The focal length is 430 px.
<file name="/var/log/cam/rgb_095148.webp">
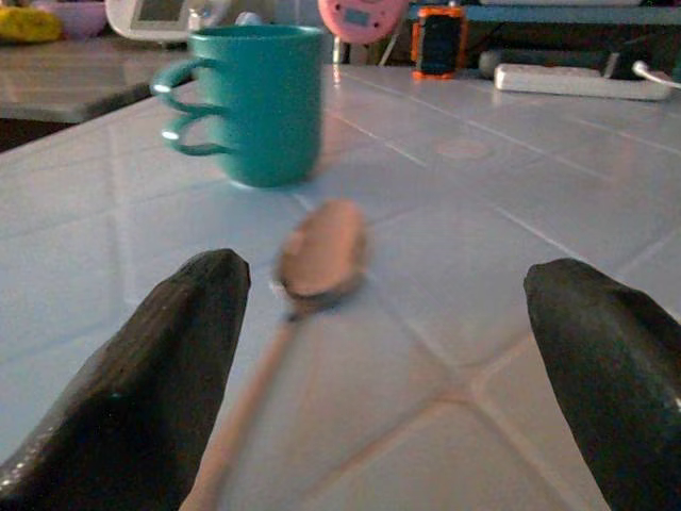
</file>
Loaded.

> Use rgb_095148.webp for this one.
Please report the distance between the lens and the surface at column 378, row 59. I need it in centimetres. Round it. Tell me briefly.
About 67 centimetres from the camera.
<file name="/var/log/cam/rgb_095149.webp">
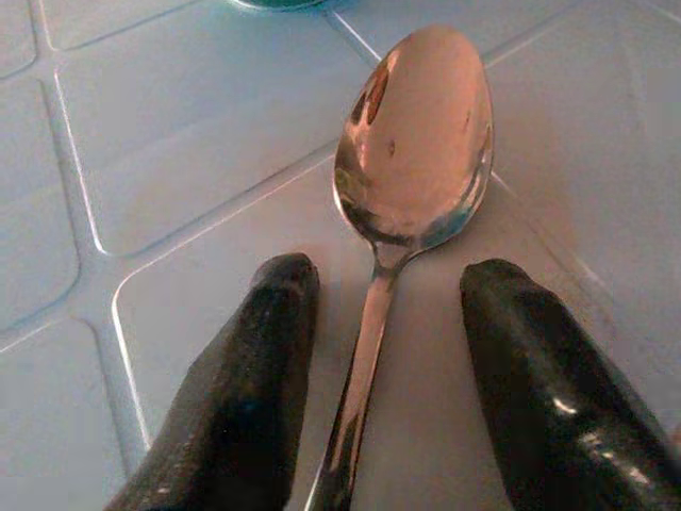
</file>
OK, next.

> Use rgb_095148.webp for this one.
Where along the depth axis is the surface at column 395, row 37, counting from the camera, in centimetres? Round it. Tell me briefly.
63 centimetres from the camera.
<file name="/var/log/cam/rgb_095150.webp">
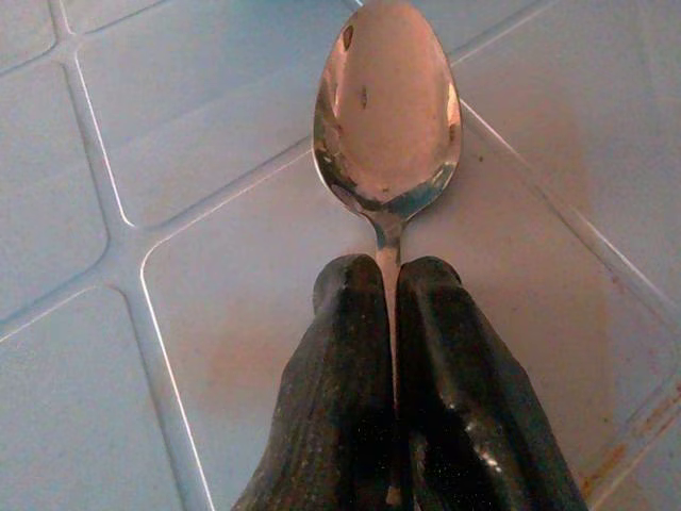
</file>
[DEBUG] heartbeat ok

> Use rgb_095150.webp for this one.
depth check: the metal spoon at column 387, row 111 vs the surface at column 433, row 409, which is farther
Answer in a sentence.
That's the metal spoon at column 387, row 111.
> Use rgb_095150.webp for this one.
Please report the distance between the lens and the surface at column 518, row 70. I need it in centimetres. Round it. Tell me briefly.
Depth: 13 centimetres.
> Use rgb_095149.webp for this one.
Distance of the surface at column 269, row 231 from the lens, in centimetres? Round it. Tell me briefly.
Roughly 11 centimetres.
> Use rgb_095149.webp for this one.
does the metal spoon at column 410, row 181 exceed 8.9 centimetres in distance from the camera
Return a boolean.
true
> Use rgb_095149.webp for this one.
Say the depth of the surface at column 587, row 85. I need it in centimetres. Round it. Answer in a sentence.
It's roughly 14 centimetres from the lens.
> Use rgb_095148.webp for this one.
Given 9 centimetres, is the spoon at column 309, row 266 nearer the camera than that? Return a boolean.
false
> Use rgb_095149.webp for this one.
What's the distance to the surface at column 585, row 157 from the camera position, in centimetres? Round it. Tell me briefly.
12 centimetres from the camera.
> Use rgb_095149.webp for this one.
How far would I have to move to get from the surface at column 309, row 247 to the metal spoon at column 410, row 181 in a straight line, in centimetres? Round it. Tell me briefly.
Roughly 3 centimetres.
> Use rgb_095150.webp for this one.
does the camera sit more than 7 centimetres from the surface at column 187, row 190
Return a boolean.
true
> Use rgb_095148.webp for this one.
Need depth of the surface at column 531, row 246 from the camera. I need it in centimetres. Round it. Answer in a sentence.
The surface at column 531, row 246 sits about 22 centimetres away.
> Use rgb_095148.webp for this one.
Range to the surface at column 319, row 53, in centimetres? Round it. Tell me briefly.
About 24 centimetres.
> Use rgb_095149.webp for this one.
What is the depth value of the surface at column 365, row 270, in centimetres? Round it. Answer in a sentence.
It's roughly 11 centimetres from the lens.
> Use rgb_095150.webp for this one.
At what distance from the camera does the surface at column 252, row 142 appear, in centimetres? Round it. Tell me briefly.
Close to 12 centimetres.
